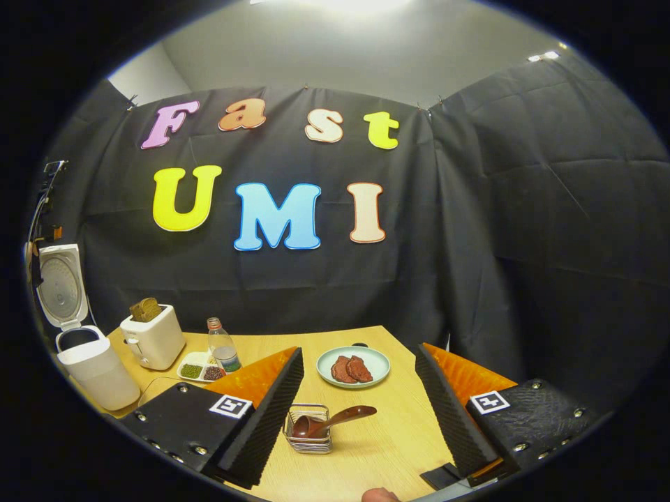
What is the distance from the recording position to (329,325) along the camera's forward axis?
919 millimetres

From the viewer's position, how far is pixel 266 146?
2.859ft

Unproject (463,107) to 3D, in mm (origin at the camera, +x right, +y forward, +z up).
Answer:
(632, 789, 859)

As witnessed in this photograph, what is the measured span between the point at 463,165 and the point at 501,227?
0.385 metres

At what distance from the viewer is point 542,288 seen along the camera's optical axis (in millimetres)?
505

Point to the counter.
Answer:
(369, 446)

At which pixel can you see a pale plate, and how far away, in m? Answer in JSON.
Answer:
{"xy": [354, 367], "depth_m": 0.515}

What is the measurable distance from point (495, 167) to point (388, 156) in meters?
0.522

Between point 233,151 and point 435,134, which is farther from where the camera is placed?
point 435,134

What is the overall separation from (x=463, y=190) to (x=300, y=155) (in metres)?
0.742

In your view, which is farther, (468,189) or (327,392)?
(468,189)

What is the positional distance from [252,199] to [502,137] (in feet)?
3.553

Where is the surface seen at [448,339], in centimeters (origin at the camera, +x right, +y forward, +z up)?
(49.3, 83.6, -44.5)

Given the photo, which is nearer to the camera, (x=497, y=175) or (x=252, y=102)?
(x=497, y=175)

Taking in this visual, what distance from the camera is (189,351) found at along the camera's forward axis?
1.830 feet

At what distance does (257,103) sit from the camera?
0.851m

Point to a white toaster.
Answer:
[153, 341]

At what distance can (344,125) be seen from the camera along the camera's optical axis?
0.962 meters

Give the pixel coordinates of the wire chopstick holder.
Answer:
(308,443)

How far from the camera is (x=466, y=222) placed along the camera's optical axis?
819 millimetres

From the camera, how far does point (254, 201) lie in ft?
2.822

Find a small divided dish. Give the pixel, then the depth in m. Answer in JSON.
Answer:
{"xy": [200, 367], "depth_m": 0.471}
